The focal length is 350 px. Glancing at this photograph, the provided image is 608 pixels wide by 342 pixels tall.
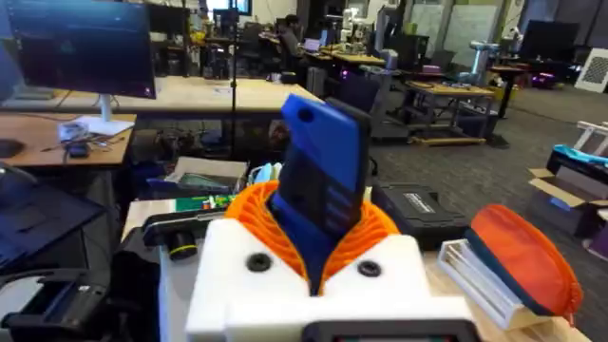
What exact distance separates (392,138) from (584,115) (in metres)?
3.262

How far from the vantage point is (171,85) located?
88.62 inches

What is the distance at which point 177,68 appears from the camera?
315.6cm

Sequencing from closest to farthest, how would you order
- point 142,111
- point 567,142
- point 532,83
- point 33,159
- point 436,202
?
point 436,202
point 33,159
point 142,111
point 567,142
point 532,83

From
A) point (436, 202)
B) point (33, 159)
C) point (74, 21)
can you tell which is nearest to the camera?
point (436, 202)

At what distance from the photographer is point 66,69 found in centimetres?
150.2

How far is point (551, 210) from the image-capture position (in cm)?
288.1

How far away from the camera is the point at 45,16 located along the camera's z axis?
4.664 ft

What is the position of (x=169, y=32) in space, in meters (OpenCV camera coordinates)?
(-1.348, -1.300, 3.378)

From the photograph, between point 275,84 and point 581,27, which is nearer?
point 275,84

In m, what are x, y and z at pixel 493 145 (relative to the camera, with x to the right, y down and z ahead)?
(2.479, -0.272, 4.642)

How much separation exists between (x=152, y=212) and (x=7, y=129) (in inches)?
44.34

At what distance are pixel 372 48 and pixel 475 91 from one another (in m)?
1.342

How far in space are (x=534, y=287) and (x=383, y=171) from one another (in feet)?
9.752

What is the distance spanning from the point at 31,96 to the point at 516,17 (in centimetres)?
591.7

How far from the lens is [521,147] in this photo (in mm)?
4651

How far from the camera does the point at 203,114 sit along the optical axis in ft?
6.372

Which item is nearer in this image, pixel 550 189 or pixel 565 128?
pixel 550 189

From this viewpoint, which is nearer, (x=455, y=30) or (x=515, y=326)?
(x=515, y=326)

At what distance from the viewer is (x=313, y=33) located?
4888mm

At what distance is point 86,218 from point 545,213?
130.16 inches

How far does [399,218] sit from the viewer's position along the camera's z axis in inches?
31.98

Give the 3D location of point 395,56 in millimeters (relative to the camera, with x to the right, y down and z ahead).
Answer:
(977, -1226, 3879)
